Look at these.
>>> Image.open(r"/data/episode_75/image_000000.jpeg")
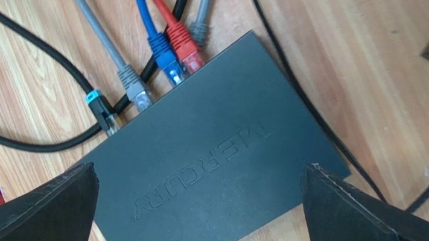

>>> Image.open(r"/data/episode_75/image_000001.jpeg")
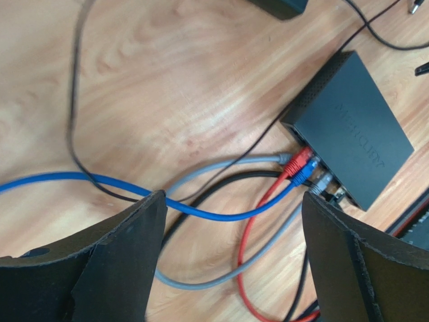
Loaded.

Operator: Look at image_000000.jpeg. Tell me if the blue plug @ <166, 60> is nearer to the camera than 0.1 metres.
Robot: no
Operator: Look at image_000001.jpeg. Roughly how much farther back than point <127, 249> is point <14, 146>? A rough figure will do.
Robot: 0.13 metres
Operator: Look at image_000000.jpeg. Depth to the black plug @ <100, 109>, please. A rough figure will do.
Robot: 0.26 metres
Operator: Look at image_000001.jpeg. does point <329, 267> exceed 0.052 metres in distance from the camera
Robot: yes
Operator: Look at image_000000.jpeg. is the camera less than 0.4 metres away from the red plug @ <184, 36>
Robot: yes
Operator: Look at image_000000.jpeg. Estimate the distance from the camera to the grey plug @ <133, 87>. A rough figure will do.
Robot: 0.25 metres
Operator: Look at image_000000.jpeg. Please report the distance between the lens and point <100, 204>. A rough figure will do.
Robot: 0.26 metres
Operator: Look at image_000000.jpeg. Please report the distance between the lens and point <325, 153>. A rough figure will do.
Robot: 0.22 metres
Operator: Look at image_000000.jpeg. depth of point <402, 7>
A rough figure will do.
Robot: 0.23 metres
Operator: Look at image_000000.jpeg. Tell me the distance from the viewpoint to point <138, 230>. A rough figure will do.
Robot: 0.25 metres
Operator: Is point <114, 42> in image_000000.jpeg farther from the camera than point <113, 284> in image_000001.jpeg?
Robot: yes
